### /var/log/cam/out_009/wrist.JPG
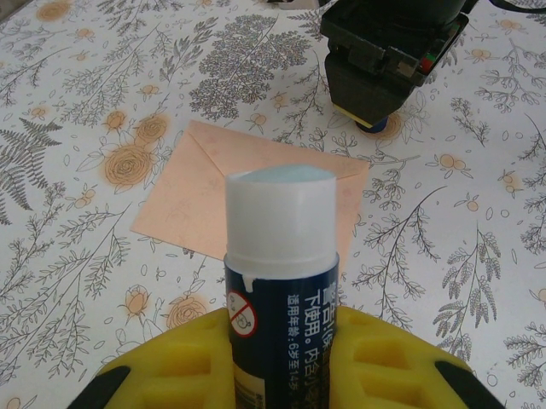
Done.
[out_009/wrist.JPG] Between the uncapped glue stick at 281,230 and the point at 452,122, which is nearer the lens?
the uncapped glue stick at 281,230
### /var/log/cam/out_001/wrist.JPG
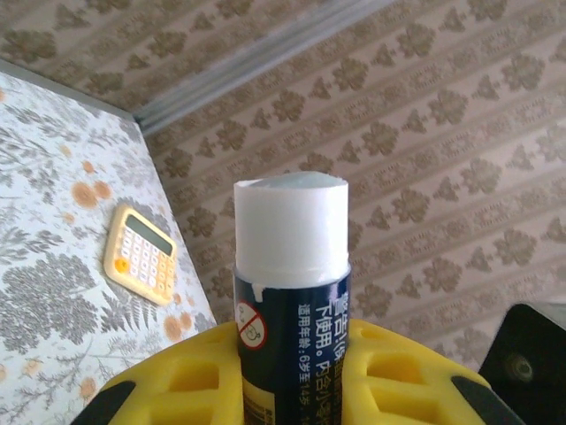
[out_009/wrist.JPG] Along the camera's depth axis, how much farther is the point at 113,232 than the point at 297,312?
19.2 cm
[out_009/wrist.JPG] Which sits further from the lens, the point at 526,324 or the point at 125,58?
the point at 125,58
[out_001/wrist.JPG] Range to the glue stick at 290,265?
6.3 cm
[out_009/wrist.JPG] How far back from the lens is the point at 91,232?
25.6 cm
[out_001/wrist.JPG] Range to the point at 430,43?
64.5 cm
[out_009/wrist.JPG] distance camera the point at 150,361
6.6 cm
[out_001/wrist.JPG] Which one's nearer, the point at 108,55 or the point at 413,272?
the point at 108,55
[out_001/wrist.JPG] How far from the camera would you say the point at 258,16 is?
61.3 cm
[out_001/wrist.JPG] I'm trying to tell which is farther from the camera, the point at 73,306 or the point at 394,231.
the point at 394,231
